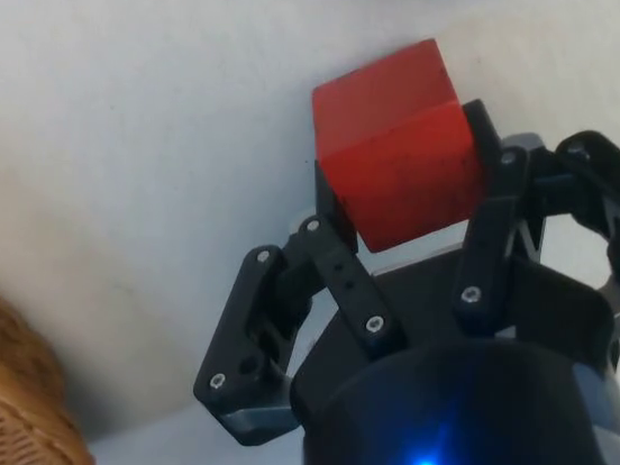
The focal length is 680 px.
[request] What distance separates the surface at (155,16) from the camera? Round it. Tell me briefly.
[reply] In this image, the depth of the surface at (155,16) is roughly 11 inches.
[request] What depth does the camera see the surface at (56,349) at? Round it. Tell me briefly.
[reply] The surface at (56,349) has a depth from the camera of 15 inches.
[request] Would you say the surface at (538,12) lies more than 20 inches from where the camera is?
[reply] No
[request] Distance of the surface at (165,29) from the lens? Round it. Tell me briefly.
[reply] The surface at (165,29) appears at a camera distance of 11 inches.
